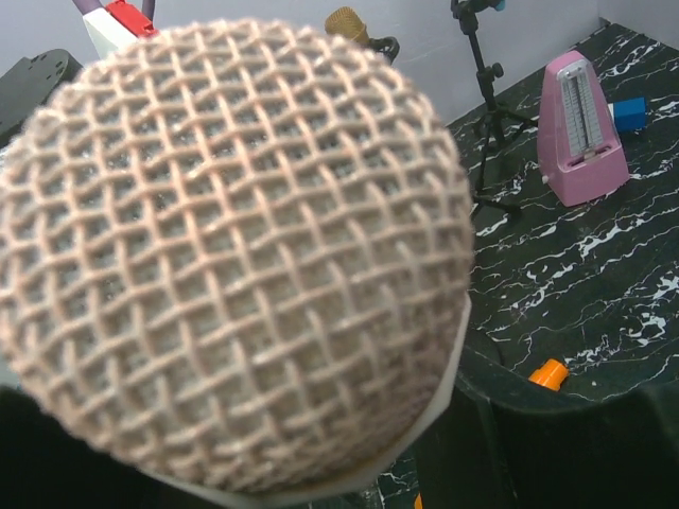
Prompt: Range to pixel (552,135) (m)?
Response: Pixel (552,135) sits about 0.564 metres away.

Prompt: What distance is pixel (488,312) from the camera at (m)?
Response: 0.583 metres from the camera.

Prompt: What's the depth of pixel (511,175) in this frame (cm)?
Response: It's roughly 69.6 centimetres from the lens.

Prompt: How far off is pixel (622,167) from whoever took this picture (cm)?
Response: It's about 57.1 centimetres away.

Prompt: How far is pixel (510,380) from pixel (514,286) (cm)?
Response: I get 54.8 centimetres.

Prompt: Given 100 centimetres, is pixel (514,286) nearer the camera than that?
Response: Yes

